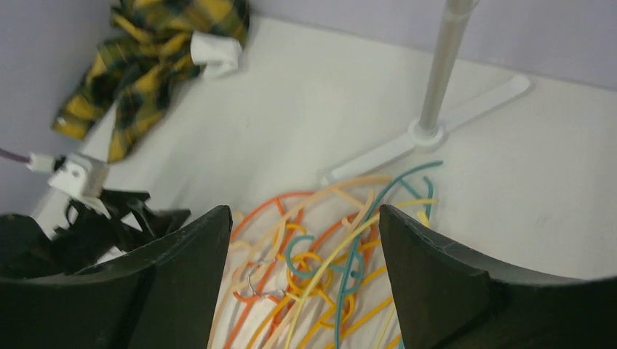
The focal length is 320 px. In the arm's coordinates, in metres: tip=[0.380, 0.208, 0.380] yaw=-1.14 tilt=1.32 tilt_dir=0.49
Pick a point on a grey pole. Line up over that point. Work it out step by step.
Grey pole: at (452, 27)
Spot straight below the gripper: (355, 282)
Offset right in the picture ≈ 0.123 m
Offset up in the picture ≈ 0.208 m
Picture right, in the arm's axes = (cos(yaw), sin(yaw)) = (cos(-1.14), sin(-1.14)) = (0.418, -0.909)
Picture up, in the arm's axes = (-sin(yaw), cos(yaw)) = (0.909, 0.418)
Move = offset right * picture right + offset up * picture up = 0.123 * (0.418, -0.909) + 0.208 * (0.909, 0.418) = (0.240, -0.025) m
New position = tip + move = (0.380, 0.208) + (0.240, -0.025) = (0.620, 0.183) m
Distance to move = sqrt(0.240^2 + (-0.025)^2) = 0.241 m
Lined up to begin with (within 0.02 m)? 0.241 >= 0.02, so no
